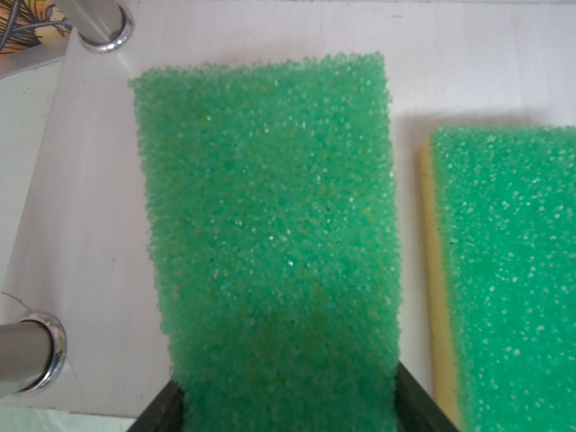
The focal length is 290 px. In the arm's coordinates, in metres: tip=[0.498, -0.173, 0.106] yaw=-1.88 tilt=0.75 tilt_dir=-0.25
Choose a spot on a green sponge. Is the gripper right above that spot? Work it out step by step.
Green sponge: pixel (267, 161)
Where the gripper would land: (294, 364)
Gap right in the image: about -0.005 m
Gap up in the image: about 0.059 m
Image right, in the arm's axes = (cos(yaw), sin(yaw)) = (cos(-1.88), sin(-1.88)) = (-0.304, -0.953)
Image up, in the arm's axes = (-sin(yaw), cos(yaw)) = (0.953, -0.304)
Move = gap right * image right + gap up * image up = -0.005 * (-0.304, -0.953) + 0.059 * (0.953, -0.304) = (0.058, -0.013) m
New position = tip + move = (0.498, -0.173) + (0.058, -0.013) = (0.556, -0.186) m
Length of the move = sqrt(0.058^2 + (-0.013)^2) = 0.059 m
Lined up (within 0.02 m)? 0.059 >= 0.02, so no
